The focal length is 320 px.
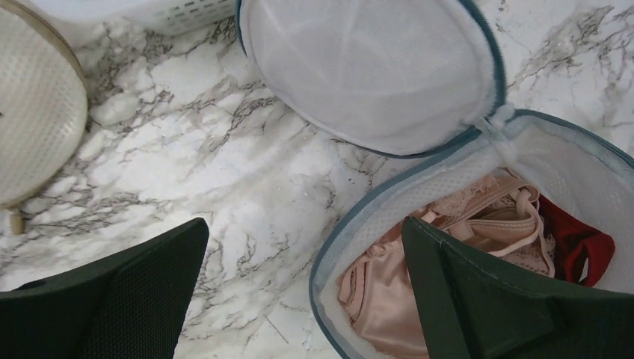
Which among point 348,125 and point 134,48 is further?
point 134,48

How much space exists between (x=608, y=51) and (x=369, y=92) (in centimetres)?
27.1

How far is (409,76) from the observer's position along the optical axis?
0.536 feet

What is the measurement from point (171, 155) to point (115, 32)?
0.373ft

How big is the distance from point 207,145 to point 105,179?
0.088 metres

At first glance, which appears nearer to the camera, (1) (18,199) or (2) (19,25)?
(2) (19,25)

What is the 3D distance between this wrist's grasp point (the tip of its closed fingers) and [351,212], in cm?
5.8

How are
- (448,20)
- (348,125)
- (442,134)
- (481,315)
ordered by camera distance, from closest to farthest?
(481,315), (448,20), (442,134), (348,125)

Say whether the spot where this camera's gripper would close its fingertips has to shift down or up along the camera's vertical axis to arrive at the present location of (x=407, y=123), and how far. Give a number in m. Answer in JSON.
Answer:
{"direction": "up", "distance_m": 0.054}

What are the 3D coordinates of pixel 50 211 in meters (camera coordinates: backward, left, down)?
(-0.261, 0.220, 0.022)

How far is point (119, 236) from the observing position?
26.4cm

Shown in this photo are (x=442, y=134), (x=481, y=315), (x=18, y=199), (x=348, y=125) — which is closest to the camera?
(x=481, y=315)

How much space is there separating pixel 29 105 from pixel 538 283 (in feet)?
0.993

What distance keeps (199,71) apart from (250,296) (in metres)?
0.193

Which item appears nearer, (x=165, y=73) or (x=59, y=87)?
(x=59, y=87)

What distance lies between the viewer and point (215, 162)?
27.0cm

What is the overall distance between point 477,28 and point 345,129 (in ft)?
0.350

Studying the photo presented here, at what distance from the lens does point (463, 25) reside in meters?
0.137

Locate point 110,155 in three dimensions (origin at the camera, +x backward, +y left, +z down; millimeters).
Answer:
(-265, 173, -24)

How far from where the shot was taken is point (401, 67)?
162 mm

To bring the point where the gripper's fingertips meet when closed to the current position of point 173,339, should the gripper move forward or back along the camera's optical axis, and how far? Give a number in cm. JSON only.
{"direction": "back", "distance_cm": 3.7}

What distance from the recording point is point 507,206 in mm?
208

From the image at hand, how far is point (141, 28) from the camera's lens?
10.58 inches

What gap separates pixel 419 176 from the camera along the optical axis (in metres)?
0.193

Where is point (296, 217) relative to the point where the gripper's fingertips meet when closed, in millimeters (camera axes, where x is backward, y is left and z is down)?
(-124, 13, 10)

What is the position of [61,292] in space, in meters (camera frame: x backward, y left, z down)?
(-0.066, 0.053, 0.022)

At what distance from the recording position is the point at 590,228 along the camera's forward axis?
178 millimetres
